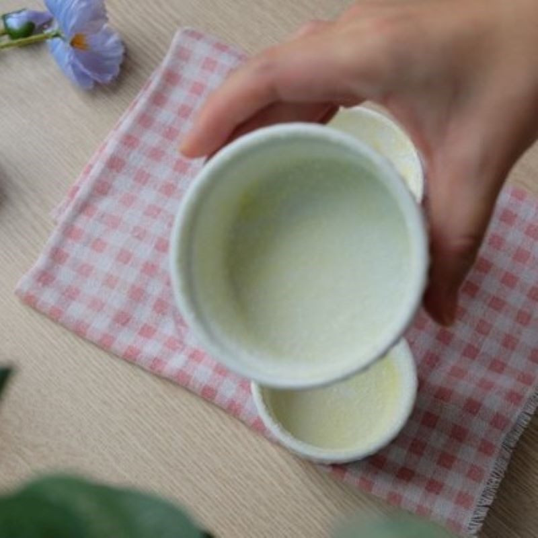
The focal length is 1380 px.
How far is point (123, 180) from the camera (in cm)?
64.0
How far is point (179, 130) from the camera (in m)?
0.645
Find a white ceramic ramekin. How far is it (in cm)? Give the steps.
Location: (216, 235)
Opposite edges: (266, 384), (294, 124)
Size in the image = √((294 - 266)² + (384 - 124)²) = 262 px
True size ≈ 9.0 cm
Depth = focal length × true size / size in the image = 1380 × 9.0 / 262 = 47.4 cm
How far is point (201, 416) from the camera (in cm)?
61.4
